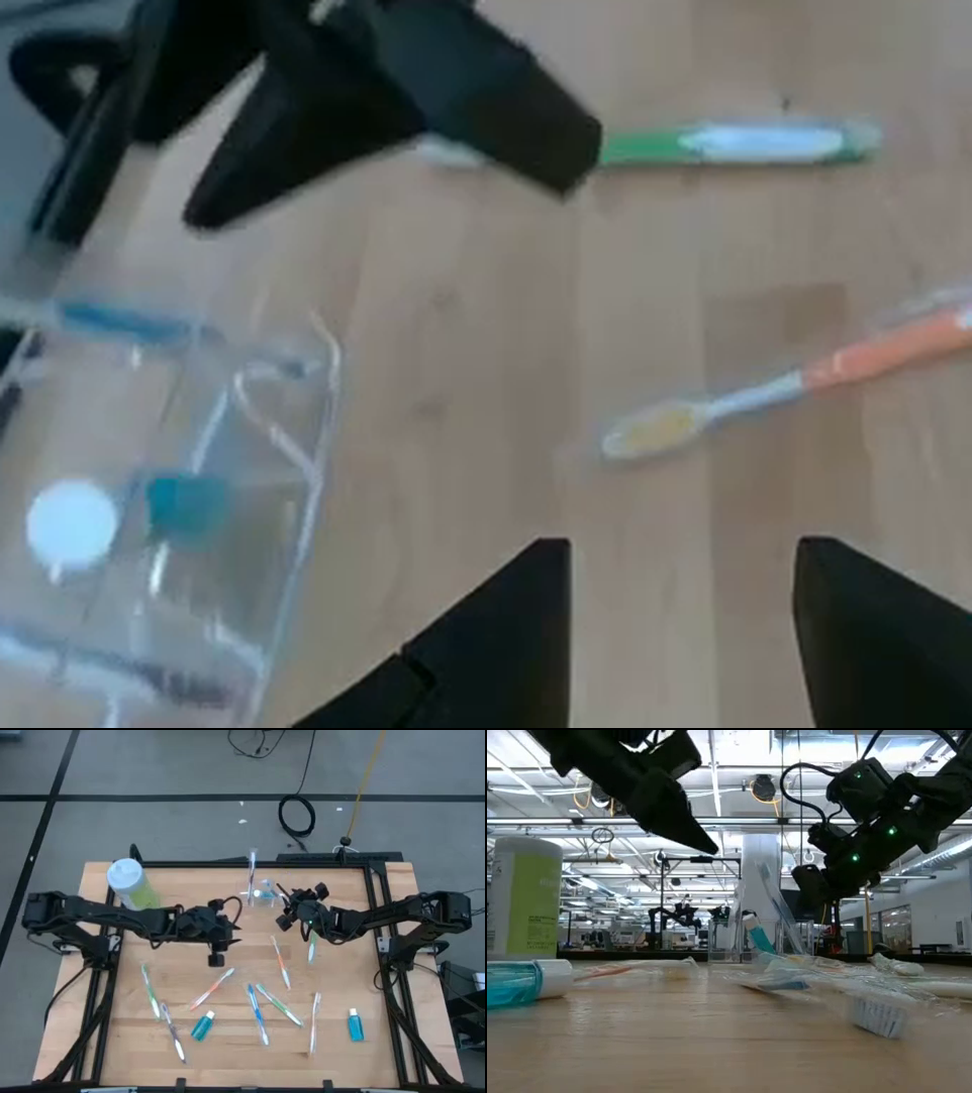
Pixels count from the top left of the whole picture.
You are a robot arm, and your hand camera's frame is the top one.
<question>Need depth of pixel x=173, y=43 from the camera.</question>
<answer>27.0 cm</answer>
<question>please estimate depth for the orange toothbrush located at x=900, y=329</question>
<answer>27.5 cm</answer>
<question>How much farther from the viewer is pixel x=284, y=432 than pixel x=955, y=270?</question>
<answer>6.9 cm</answer>
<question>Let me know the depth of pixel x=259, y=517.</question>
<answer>33.4 cm</answer>
